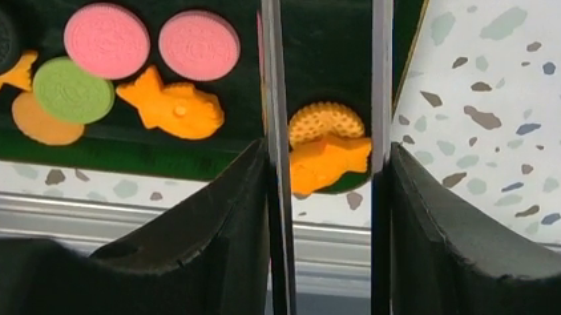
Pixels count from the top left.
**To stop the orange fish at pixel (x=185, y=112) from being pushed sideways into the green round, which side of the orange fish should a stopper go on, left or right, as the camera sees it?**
Left.

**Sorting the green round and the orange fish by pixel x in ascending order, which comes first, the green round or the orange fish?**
The green round.

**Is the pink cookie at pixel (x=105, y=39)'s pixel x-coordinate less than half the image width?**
Yes.

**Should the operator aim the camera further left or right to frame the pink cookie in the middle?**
Left.

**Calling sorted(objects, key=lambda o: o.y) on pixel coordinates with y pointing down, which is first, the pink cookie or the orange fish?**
The pink cookie.

